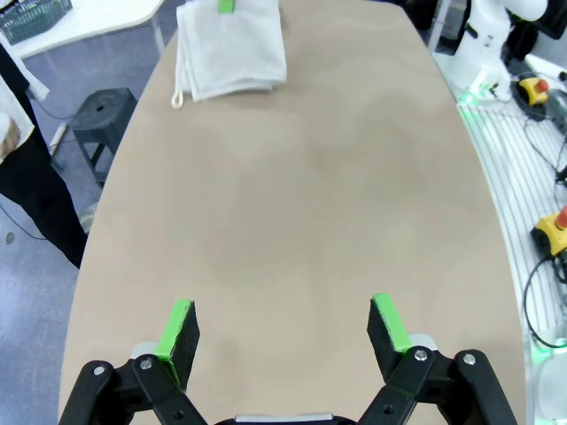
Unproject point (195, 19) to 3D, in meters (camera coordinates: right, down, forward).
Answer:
(-0.146, -0.332, 0.451)

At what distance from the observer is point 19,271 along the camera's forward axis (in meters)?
1.28

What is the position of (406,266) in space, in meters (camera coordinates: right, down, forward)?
(0.154, 0.060, 0.379)

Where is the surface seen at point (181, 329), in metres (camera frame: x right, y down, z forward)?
(-0.038, 0.041, 0.110)

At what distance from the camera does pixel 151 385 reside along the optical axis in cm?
7.9

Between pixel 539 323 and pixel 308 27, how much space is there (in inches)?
31.46

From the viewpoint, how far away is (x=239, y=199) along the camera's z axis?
426mm

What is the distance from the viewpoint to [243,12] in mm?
447

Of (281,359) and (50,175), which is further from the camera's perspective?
(50,175)

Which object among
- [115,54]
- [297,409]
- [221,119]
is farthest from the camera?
[115,54]

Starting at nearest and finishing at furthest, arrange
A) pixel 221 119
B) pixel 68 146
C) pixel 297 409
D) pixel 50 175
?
pixel 297 409 → pixel 221 119 → pixel 50 175 → pixel 68 146

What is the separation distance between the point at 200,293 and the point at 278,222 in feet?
0.43

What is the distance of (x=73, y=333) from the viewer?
33.3 cm

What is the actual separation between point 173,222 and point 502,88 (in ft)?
2.96

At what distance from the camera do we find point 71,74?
2.08 meters

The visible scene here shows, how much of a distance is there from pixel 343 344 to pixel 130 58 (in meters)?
2.59

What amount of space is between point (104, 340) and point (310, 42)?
0.66 metres

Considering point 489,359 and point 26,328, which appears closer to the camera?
point 489,359

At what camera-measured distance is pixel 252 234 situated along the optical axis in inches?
15.80

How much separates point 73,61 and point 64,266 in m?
2.00

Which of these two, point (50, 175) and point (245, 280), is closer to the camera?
point (245, 280)

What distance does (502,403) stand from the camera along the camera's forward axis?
0.06 m

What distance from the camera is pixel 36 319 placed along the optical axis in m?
1.17
